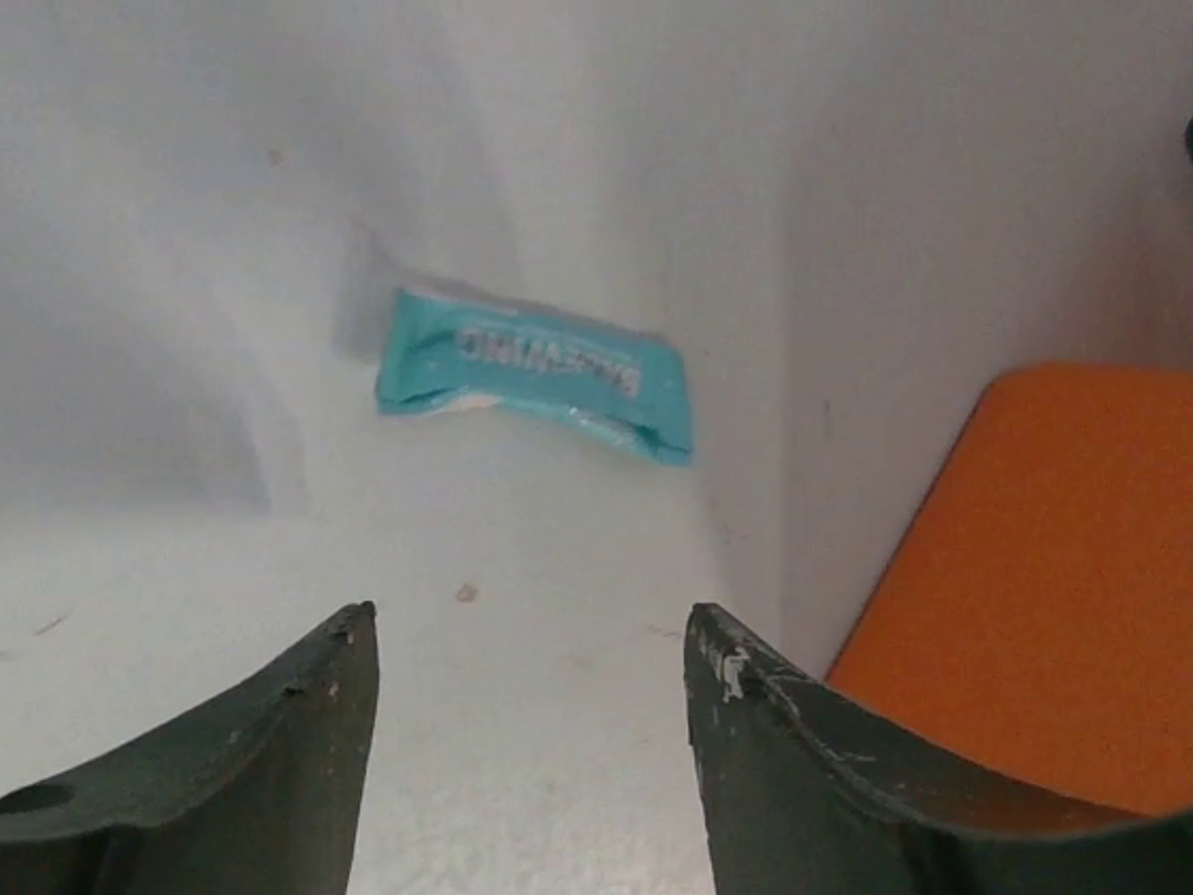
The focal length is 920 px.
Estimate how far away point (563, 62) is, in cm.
16.5
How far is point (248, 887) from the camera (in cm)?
8.3
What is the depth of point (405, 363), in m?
0.16
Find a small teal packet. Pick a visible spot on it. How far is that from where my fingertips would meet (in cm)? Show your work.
Where the fingertips would meet: at (526, 630), depth: about 14.9 cm
Small teal packet: at (546, 363), depth: about 17.5 cm
Ahead = object depth - fingertip depth = 17.5 - 14.9 = 2.6 cm
Right of the fingertips: about 0.3 cm
Down from the fingertips: about -4.7 cm
Straight-line distance = sqrt(ahead^2 + right^2 + down^2) = sqrt(2.6^2 + 0.3^2 + (-4.7)^2) = 5.4 cm
